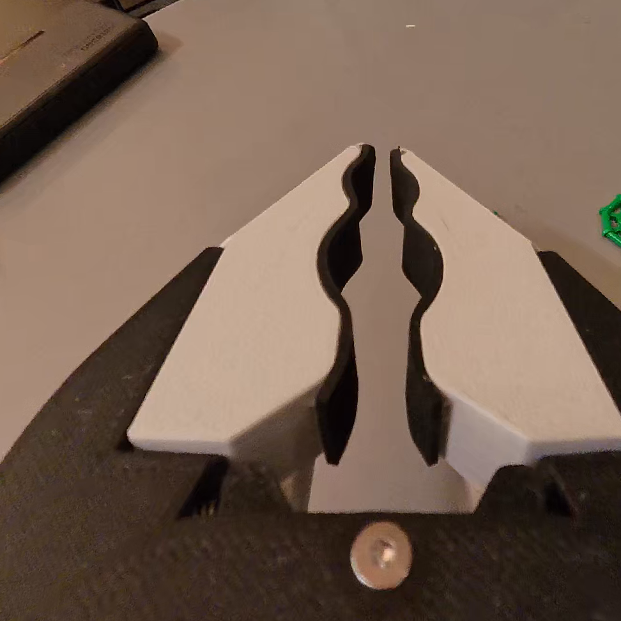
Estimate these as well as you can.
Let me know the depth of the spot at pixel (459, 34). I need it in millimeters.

Approx. 259 millimeters.

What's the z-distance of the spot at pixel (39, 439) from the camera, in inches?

Approx. 2.9 inches.

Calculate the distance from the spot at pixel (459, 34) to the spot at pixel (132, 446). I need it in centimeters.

Approx. 27.5 centimeters.

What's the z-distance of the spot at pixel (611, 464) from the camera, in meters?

Approx. 0.063 meters.

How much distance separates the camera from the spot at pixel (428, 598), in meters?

Approx. 0.053 meters.

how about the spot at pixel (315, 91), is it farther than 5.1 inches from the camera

Yes.

